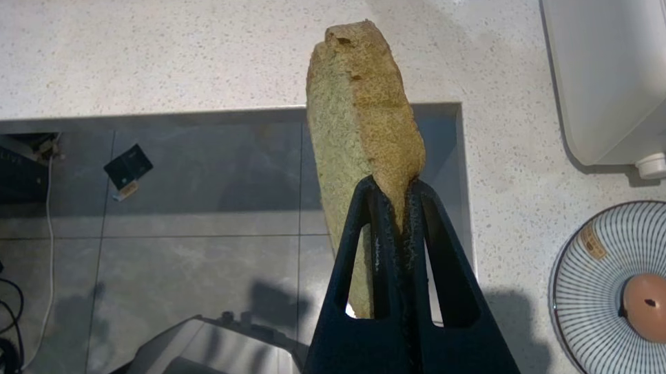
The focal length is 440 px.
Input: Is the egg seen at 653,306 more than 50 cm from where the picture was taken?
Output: No
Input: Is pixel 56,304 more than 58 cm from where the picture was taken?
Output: Yes
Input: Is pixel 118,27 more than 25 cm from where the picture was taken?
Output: Yes
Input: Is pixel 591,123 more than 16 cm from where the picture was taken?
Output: Yes
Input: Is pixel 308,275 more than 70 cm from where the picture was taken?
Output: Yes
